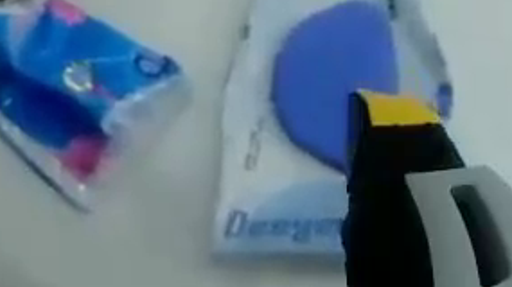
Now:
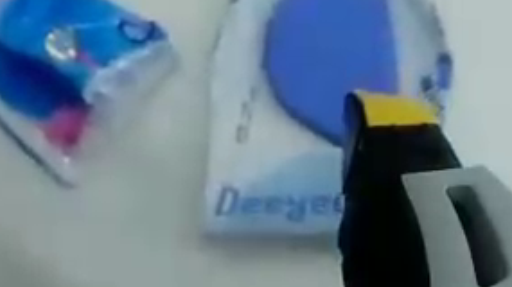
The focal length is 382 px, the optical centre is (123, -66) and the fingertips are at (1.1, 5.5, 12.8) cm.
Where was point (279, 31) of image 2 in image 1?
[287, 64]
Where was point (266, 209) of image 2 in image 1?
[273, 231]
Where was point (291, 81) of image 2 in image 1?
[298, 112]
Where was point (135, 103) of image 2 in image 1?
[150, 134]
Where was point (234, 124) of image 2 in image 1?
[243, 153]
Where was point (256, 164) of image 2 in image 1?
[263, 189]
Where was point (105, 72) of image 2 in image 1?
[121, 104]
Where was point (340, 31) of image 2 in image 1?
[345, 64]
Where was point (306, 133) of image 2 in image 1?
[310, 160]
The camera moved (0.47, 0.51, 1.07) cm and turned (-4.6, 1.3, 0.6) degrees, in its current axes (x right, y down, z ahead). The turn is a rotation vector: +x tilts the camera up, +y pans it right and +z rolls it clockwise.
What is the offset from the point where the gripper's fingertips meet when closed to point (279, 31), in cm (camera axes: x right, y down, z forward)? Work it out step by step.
Match in image 1: (287, 64)
Lens distortion: too large to triangulate
Estimated depth ≈ 18.3 cm
Right of the camera ≈ 8.1 cm
Down from the camera ≈ 5.1 cm
From the fingertips = (right, down, depth) - fingertips = (8.1, 5.1, 18.3) - (1.1, 5.5, 12.8) = (7.0, -0.4, 5.5) cm
Between the fingers? no
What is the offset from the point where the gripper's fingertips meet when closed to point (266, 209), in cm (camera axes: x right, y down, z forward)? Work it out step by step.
Match in image 1: (273, 231)
Lens distortion: too large to triangulate
Estimated depth ≈ 11.2 cm
Right of the camera ≈ 5.6 cm
Down from the camera ≈ 10.7 cm
From the fingertips = (right, down, depth) - fingertips = (5.6, 10.7, 11.2) - (1.1, 5.5, 12.8) = (4.5, 5.2, -1.6) cm
Between the fingers? no
